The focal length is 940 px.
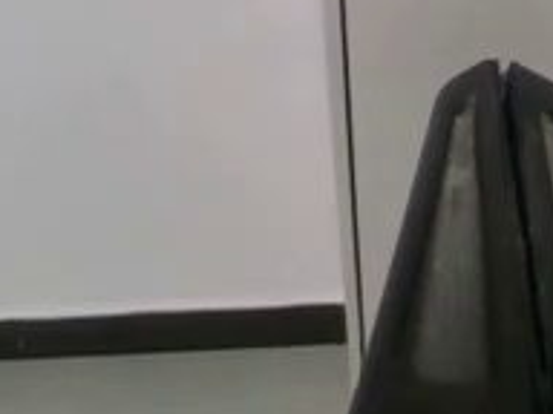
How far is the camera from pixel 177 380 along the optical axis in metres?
1.272

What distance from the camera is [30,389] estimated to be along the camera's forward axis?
1.289 meters

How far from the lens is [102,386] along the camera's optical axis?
1279 mm

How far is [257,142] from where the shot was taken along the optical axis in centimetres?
105.6

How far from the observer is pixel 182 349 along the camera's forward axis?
1.296 m

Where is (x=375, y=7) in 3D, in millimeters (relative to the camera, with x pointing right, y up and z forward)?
(59, 119, 550)

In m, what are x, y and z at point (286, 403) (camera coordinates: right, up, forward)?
(0.018, -0.249, 1.234)

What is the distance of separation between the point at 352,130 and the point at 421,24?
8.7 cm

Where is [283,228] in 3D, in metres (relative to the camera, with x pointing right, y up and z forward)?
(0.013, -0.025, 1.154)

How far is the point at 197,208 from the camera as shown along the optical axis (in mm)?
1133

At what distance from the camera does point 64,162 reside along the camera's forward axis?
1087mm

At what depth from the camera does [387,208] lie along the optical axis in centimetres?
66.3

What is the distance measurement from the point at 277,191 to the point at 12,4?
0.351 metres

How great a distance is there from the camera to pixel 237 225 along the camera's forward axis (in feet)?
3.777
